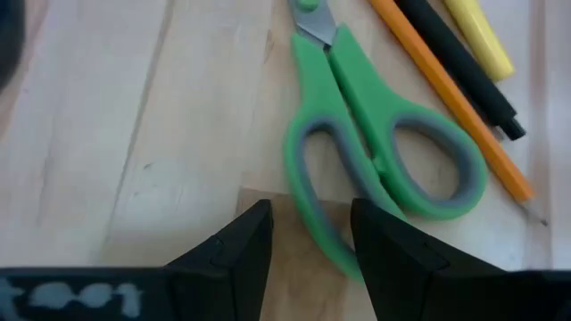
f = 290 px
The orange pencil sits 74 mm from the gripper's fingertips.
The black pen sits 87 mm from the gripper's fingertips.
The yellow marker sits 104 mm from the gripper's fingertips.
